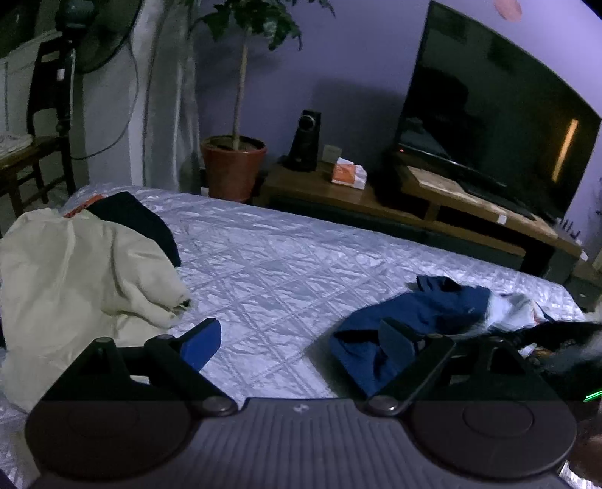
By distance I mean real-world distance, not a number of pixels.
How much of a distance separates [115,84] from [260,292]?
1.012m

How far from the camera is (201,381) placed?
68 mm

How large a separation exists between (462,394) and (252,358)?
0.258m

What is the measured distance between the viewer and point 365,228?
3.309 feet

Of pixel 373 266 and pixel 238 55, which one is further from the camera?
pixel 238 55

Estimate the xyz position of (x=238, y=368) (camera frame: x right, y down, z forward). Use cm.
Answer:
(-6.4, 12.7, 26.6)

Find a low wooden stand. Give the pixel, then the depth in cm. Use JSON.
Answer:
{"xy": [377, 194], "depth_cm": 108.3}

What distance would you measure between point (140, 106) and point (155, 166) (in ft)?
0.859

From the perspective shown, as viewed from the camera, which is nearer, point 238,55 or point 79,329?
point 79,329

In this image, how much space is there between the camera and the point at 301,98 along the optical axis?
1.180 m

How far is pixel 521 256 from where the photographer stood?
3.195 feet

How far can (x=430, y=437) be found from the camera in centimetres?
4.3

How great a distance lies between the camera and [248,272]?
39.0 centimetres

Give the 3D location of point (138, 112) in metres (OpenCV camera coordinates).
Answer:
(-0.625, -0.517, 0.872)

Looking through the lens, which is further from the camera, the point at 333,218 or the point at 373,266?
the point at 333,218

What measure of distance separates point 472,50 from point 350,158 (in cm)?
78.1

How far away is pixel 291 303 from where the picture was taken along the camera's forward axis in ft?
1.171

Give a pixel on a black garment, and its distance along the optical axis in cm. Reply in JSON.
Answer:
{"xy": [142, 221], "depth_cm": 37.1}

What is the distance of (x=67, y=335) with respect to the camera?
0.719 feet

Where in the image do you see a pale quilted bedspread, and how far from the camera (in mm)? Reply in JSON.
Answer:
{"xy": [286, 270], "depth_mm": 407}
